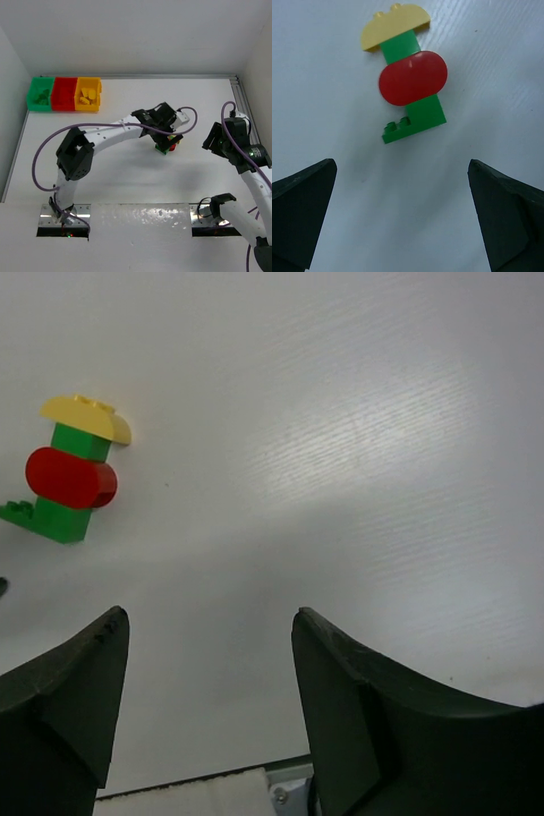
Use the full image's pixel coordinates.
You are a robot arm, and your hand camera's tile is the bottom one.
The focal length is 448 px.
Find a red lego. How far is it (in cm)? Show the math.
Location: (71, 478)
Edge pixels: (26, 466), (115, 493)
Size in pixels = √((115 - 26)² + (493 - 466)²) = 93 px
Actual size ≈ 6.6 cm
Depth = focal length × actual size / size in pixels = 448 × 6.6 / 93 = 31.8 cm
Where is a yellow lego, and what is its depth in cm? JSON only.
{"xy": [86, 416], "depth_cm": 31.2}
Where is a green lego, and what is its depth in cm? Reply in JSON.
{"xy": [46, 518], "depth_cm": 33.0}
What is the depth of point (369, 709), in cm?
7.7
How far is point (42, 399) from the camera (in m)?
0.353
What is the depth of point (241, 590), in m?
0.337
